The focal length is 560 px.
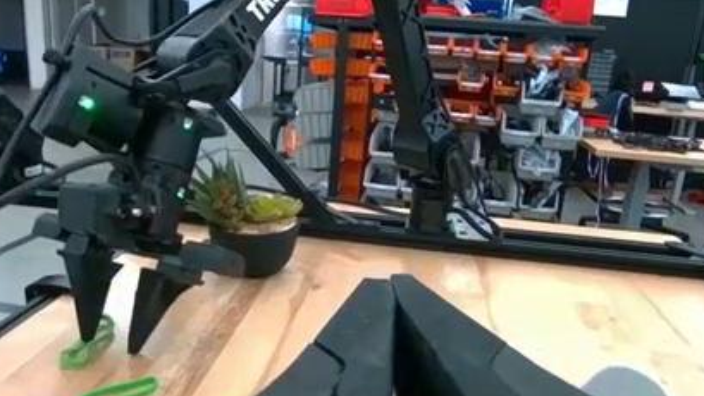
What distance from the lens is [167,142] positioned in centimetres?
42.6

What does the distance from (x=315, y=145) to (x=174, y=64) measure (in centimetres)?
232.1

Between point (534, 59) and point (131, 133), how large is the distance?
1.943m

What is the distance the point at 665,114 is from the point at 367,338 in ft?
12.621

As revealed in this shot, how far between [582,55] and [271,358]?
201.9 centimetres

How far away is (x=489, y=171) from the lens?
2350mm

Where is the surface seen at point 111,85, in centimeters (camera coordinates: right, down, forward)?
(-18.2, -8.5, 41.1)

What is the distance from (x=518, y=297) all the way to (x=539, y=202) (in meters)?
1.788

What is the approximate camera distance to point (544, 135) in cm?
216.6

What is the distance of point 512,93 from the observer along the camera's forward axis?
2.186 m

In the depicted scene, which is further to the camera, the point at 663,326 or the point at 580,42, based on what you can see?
the point at 580,42

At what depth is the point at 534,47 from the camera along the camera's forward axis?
2.127 meters

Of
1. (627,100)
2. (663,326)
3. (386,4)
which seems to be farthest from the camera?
(627,100)

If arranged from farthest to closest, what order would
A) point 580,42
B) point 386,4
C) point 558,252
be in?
point 580,42 → point 558,252 → point 386,4

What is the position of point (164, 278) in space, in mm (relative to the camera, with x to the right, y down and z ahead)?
(-149, 64, 437)

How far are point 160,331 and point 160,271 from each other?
75 millimetres

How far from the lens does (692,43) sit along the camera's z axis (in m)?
3.567

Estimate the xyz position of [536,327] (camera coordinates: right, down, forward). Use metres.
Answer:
(0.177, 0.125, 0.540)

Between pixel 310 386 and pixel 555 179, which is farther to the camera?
pixel 555 179

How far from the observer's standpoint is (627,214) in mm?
2541

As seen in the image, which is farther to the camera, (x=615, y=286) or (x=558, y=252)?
(x=558, y=252)

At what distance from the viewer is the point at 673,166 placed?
211.3 centimetres

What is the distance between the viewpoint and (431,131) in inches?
26.89
